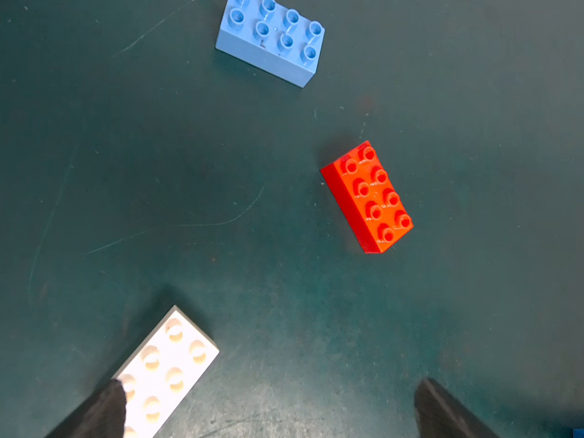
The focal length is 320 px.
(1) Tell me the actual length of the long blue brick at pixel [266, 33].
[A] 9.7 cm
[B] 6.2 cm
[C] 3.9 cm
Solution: B
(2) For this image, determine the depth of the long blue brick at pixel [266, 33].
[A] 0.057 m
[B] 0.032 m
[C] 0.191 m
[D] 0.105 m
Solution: C
